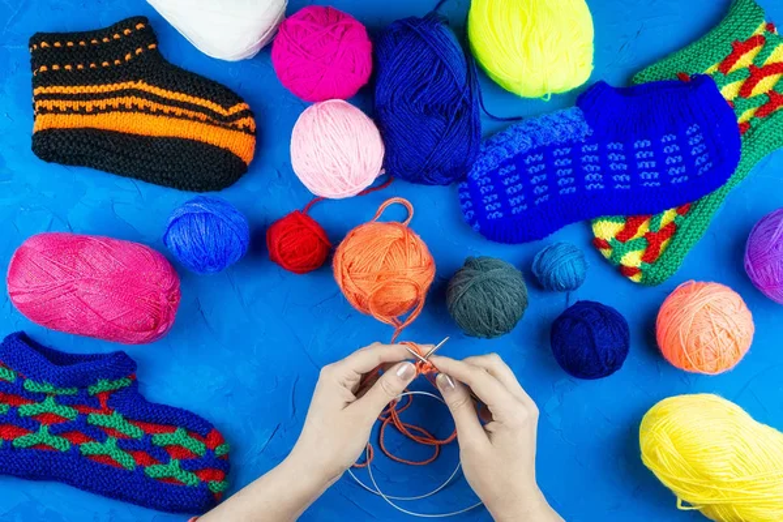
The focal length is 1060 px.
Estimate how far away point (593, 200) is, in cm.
89.8
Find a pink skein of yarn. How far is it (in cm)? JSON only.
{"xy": [94, 287], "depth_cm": 84.7}
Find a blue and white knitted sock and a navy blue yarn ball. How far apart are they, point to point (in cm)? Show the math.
Blue and white knitted sock: at (603, 159), depth: about 90.2 cm
Navy blue yarn ball: at (426, 102), depth: about 84.6 cm
Gap in the image plane: about 15.9 cm
Depth gap = 90.2 - 84.6 = 5.6 cm
Total distance = sqrt(gap in the image plane^2 + depth gap^2) = sqrt(15.9^2 + 5.6^2) = 16.9 cm
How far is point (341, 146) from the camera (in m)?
0.834
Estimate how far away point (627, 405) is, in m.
0.911
